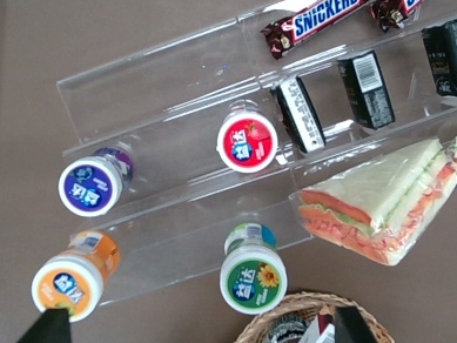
Relative to the camera, the round wicker basket near [307, 304] sits at a depth of 22.2 inches.
Horizontally, the round wicker basket near [307, 304] is offset from the gripper to the right.
